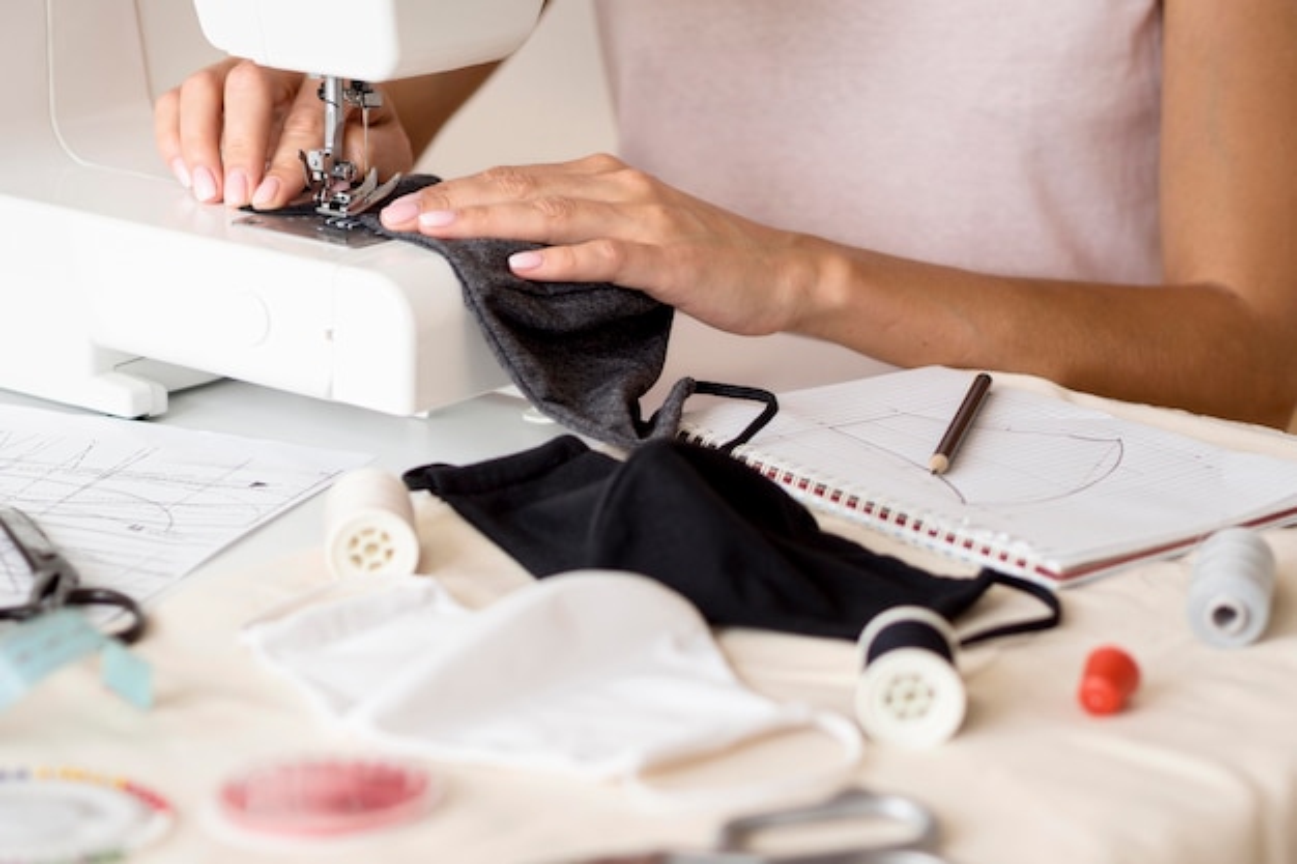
Estimate the real-world distance between the black face mask at pixel x=697, y=535 and the gray fabric at pixel x=560, y=336. (in millimeters) Answer: 257 millimeters
Is the gray fabric at pixel x=560, y=336 or is the white face mask at pixel x=533, y=676 the farther one from the camera? Answer: The gray fabric
From where this photo was taken, how far away is the black face mask at pixel x=697, y=535, in millimeters? Answer: 976 millimeters
